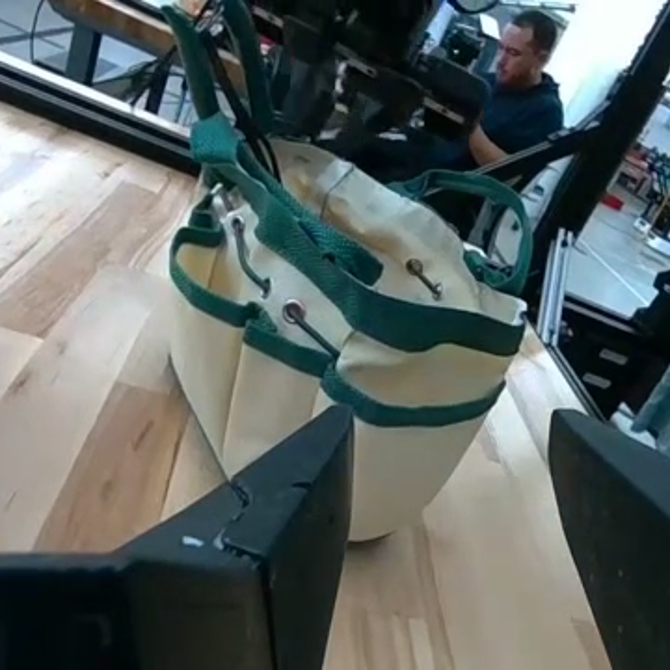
Measured left/right from the fingertips, the bag seen at (339, 354) sits 0.034 m to the left.
The distance between the lens and the bag seen at (339, 354) is 0.242 m.
